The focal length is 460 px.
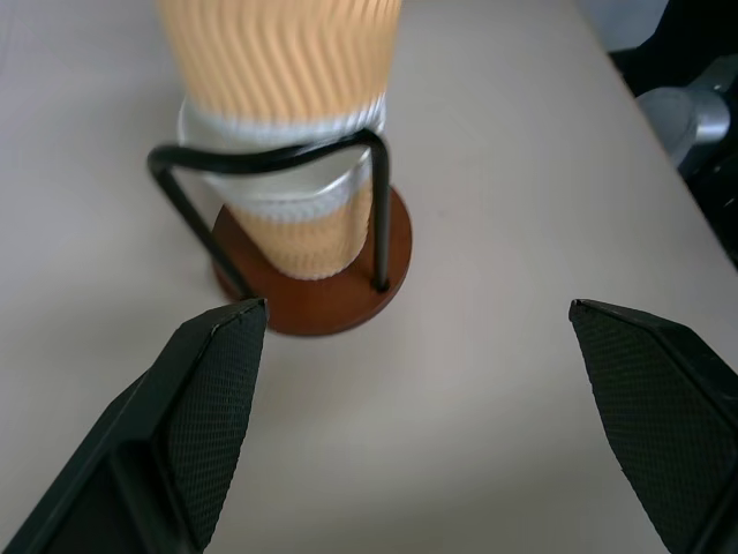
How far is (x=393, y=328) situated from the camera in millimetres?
224

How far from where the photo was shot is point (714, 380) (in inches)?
2.58

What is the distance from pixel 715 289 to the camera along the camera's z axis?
8.98 inches

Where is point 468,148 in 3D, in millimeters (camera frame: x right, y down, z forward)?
(57, -74, 259)

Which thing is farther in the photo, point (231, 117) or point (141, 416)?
point (231, 117)

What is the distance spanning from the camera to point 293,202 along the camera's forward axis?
14.4 centimetres

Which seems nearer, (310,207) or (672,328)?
(672,328)

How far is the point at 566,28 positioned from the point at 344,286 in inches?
9.41

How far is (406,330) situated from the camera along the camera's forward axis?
0.22m

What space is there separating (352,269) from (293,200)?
8.5cm

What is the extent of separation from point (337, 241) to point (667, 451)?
0.443ft

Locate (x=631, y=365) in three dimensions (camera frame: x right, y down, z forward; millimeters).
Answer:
(47, 16, 81)

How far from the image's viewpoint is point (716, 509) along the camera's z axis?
2.46 inches

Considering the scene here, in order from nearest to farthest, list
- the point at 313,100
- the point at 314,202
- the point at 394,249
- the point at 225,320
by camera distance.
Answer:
the point at 225,320, the point at 313,100, the point at 314,202, the point at 394,249

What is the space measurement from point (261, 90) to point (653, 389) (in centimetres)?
10.0

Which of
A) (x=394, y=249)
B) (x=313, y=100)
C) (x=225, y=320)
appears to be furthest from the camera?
(x=394, y=249)

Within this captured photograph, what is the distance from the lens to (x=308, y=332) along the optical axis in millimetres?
213

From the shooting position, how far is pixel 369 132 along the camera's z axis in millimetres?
123

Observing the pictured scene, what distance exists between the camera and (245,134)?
11.6cm

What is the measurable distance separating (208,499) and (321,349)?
151mm

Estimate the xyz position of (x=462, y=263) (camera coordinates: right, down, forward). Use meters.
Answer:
(0.048, -0.008, 0.234)

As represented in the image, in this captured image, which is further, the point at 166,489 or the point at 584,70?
the point at 584,70

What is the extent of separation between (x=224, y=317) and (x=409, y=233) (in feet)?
0.54
